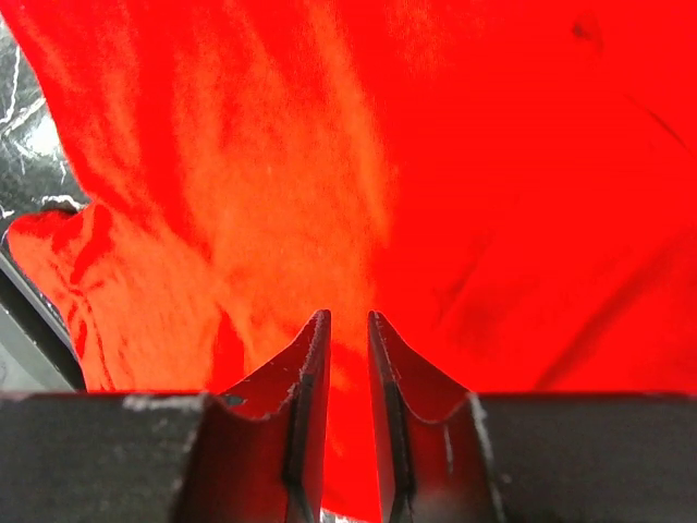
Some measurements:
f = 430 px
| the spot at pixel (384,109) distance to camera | 0.144 metres |
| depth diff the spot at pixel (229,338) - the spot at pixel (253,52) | 0.073 metres |
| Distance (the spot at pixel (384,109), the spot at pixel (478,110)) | 0.031 metres |
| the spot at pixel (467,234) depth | 0.156 metres |
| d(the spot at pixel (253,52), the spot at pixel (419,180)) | 0.074 metres |
